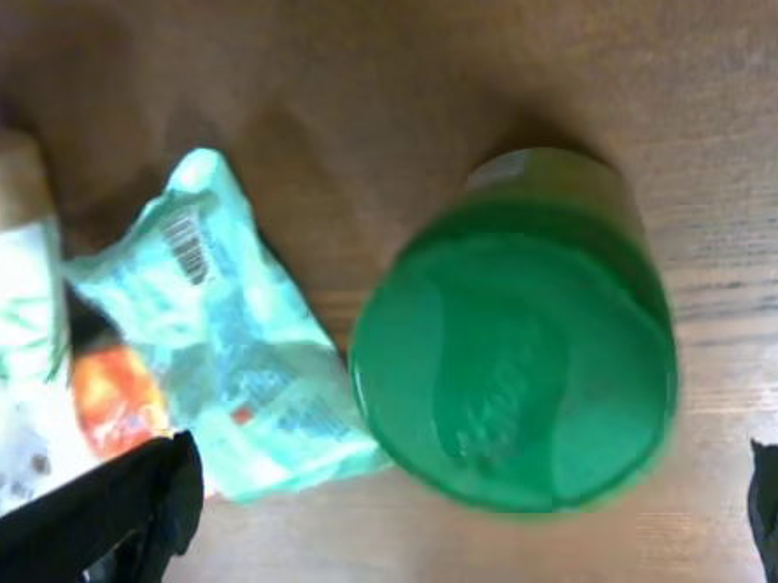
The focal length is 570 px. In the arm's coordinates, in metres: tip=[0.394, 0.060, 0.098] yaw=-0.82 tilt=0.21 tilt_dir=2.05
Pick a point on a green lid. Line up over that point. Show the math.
Green lid: at (512, 382)
Spot straight below the gripper: (478, 420)
Gap right in the picture ≈ 0.005 m
Gap up in the picture ≈ 0.009 m
Picture right, in the arm's axes = (cos(yaw), sin(yaw)) = (cos(-0.82), sin(-0.82)) = (0.682, -0.731)
Picture up, in the arm's axes = (-sin(yaw), cos(yaw)) = (0.731, 0.682)
Move = gap right · picture right + gap up · picture up = 0.005 · (0.682, -0.731) + 0.009 · (0.731, 0.682) = (0.010, 0.002) m
Target = tip + move = (0.394, 0.060) + (0.010, 0.002) = (0.404, 0.062) m
Length of the move = √(0.010² + 0.002²) = 0.010 m
Lined up before moving (within 0.02 m)? 0.010 < 0.02, so yes
